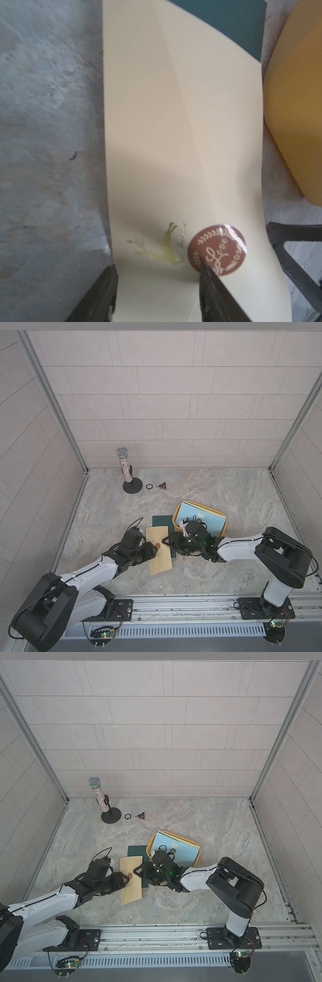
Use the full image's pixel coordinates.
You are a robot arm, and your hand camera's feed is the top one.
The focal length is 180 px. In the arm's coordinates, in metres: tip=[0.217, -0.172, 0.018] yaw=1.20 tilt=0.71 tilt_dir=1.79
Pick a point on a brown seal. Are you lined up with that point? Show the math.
Brown seal: pixel (216, 250)
Where the gripper would land if it went straight down: (154, 262)
Gap right in the picture ≈ 0.030 m
Gap up in the picture ≈ 0.005 m
Picture right, in the arm's axes = (cos(yaw), sin(yaw)) = (cos(1.20), sin(1.20)) = (0.362, 0.932)
Picture up, in the arm's axes = (-sin(yaw), cos(yaw)) = (-0.932, 0.362)
Move = gap right × picture right + gap up × picture up = 0.030 × (0.362, 0.932) + 0.005 × (-0.932, 0.362) = (0.006, 0.030) m
New position = tip + move = (0.217, -0.172) + (0.006, 0.030) = (0.223, -0.142) m
Distance to move = √(0.006² + 0.030²) = 0.031 m
Lined up (within 0.02 m)? 0.031 ≥ 0.02, so no
